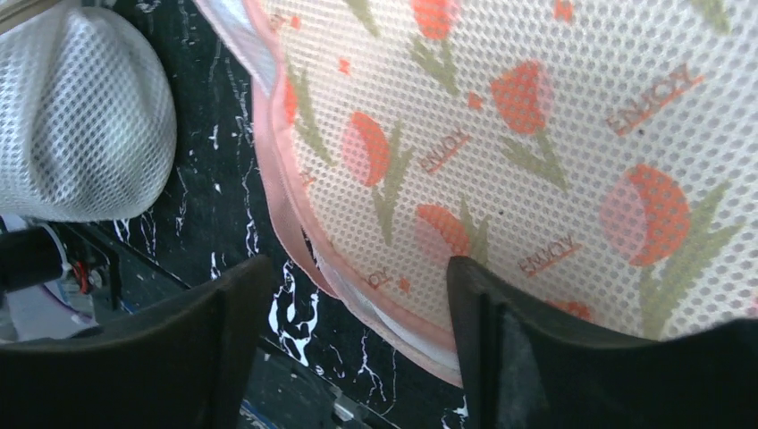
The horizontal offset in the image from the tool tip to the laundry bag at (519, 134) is 5.4 cm right.
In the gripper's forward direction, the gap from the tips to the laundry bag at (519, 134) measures 1.7 cm.
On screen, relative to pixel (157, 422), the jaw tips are higher.
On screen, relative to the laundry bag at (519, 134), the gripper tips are lower.
